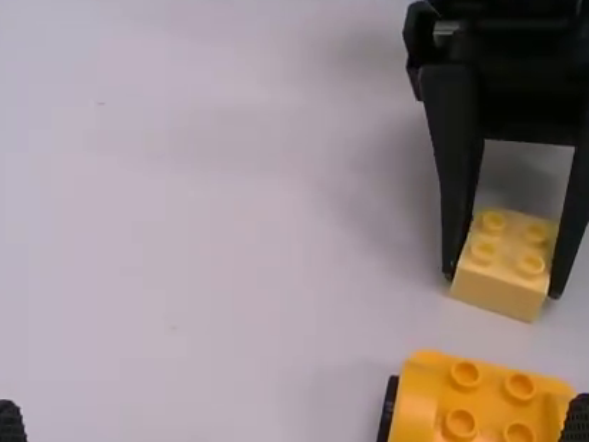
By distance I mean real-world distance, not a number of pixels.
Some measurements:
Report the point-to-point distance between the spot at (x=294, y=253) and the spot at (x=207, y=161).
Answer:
74 mm.
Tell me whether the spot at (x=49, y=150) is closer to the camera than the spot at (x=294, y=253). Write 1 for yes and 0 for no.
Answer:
0
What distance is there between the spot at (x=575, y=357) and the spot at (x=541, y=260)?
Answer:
37 mm.
